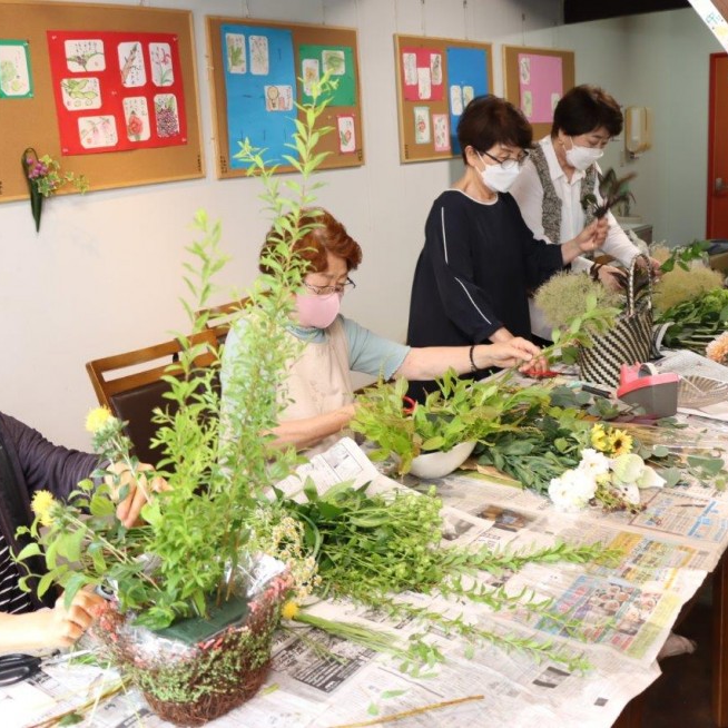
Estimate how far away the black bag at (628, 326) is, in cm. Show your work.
Endpoints: (654, 259), (583, 379)
Actual size ≈ 39.4 cm
Apparent size = √((654 - 583)² + (379 - 259)²) = 139 px
Focal length ≈ 860 px
Distance = focal length · actual size / apparent size = 860 · 39.4 / 139 = 243.8 cm
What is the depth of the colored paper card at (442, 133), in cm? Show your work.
Endpoints: (440, 113), (442, 153)
Actual size ≈ 26.0 cm
Apparent size = √((442 - 440)² + (153 - 113)²) = 40 px
Distance = focal length · actual size / apparent size = 860 · 26.0 / 40 = 559.0 cm
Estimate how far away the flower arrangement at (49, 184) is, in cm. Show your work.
Endpoints: (35, 149), (35, 231)
Actual size ≈ 32.2 cm
Apparent size = 231 - 149 = 82 px
Distance = focal length · actual size / apparent size = 860 · 32.2 / 82 = 337.7 cm
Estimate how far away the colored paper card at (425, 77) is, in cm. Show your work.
Endpoints: (422, 47), (422, 101)
Actual size ≈ 33.7 cm
Apparent size = 101 - 47 = 54 px
Distance = focal length · actual size / apparent size = 860 · 33.7 / 54 = 536.7 cm
